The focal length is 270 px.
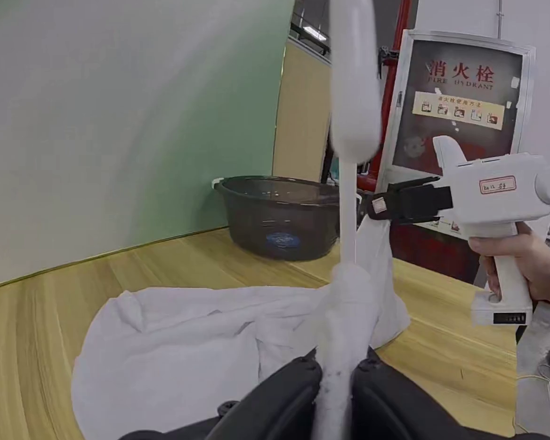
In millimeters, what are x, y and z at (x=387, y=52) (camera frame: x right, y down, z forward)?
(647, -1087, 1387)

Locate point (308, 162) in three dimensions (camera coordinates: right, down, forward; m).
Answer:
(0.142, -0.254, 1.158)

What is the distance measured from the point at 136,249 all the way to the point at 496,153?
1.396 m

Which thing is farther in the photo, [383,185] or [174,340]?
[383,185]

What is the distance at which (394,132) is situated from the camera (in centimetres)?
121.4

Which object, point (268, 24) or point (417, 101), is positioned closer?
point (268, 24)

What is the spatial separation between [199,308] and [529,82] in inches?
58.11

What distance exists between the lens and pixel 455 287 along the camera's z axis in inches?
20.51

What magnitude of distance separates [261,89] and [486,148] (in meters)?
0.999

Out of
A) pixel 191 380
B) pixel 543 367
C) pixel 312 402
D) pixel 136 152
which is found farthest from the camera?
pixel 543 367

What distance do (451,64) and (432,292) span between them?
3.747ft

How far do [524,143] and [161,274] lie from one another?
4.626ft

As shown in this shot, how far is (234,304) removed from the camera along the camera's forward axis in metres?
0.427

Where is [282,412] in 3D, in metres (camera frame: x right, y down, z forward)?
(-0.001, 0.057, 0.067)

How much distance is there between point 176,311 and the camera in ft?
1.274

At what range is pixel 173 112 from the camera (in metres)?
0.620

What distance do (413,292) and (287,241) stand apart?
0.303 meters

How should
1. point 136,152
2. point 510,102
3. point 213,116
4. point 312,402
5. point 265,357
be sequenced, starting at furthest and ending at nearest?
1. point 510,102
2. point 213,116
3. point 136,152
4. point 265,357
5. point 312,402

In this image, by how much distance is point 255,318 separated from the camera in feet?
1.281

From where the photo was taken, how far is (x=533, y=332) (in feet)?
4.052

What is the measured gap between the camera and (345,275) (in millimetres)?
130

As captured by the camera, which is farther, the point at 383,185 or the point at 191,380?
the point at 383,185

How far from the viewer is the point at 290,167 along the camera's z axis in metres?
1.058
